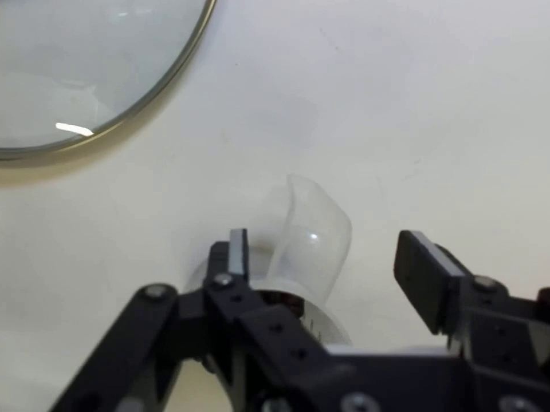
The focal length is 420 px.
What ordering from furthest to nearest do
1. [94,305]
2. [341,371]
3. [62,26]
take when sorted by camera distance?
1. [94,305]
2. [62,26]
3. [341,371]

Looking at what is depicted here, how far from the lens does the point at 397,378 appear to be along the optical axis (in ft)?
0.30

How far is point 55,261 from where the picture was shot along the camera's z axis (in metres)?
0.24

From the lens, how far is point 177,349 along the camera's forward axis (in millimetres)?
114

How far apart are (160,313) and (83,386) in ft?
0.09

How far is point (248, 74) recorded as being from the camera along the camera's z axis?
0.761ft

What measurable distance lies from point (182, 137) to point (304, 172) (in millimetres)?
73

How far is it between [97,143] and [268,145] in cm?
9.6

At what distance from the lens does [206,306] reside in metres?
0.12

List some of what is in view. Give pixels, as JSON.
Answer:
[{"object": "clear handle", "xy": [318, 244]}]

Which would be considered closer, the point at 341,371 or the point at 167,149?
the point at 341,371

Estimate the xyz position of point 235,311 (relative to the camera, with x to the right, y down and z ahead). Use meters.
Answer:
(-0.010, 0.028, 0.109)

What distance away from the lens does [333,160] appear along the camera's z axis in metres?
0.25

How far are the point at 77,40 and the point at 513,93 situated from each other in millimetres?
245

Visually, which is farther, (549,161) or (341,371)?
(549,161)

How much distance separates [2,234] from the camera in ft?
0.76

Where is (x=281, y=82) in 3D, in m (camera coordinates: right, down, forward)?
(0.003, -0.069, 0.235)

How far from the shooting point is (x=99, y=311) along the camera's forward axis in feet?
0.82
